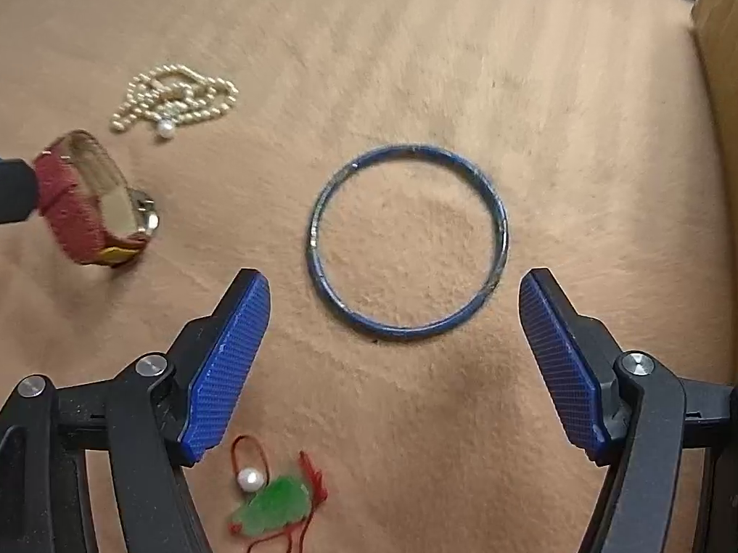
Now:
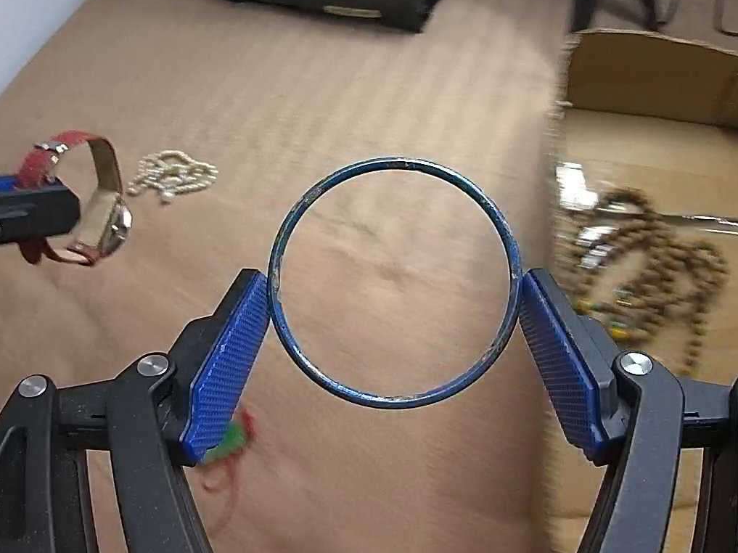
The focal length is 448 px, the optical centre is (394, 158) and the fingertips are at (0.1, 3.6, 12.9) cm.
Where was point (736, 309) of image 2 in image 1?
out of view
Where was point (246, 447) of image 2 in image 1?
[314, 513]
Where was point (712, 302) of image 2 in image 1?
out of view
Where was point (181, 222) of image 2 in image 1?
[189, 166]
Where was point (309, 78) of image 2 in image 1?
out of view
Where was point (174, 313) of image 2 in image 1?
[184, 303]
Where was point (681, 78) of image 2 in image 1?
out of view
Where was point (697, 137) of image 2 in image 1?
out of view
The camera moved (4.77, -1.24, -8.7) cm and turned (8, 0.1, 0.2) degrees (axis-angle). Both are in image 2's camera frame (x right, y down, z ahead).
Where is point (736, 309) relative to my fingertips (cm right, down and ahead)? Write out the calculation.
In image 1: out of view, so can't triangulate
Estimated depth: about 18.3 cm
Right of the camera: about 19.0 cm
Down from the camera: about 8.3 cm
Offset = (right, down, depth) - fingertips = (19.0, 8.3, 18.3) - (0.1, 3.6, 12.9) = (18.9, 4.7, 5.4) cm
Between the fingers? no
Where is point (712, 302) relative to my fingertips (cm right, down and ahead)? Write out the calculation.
In image 1: out of view, so can't triangulate
Estimated depth: about 18.9 cm
Right of the camera: about 17.4 cm
Down from the camera: about 7.8 cm
Offset = (right, down, depth) - fingertips = (17.4, 7.8, 18.9) - (0.1, 3.6, 12.9) = (17.3, 4.2, 6.0) cm
Between the fingers? no
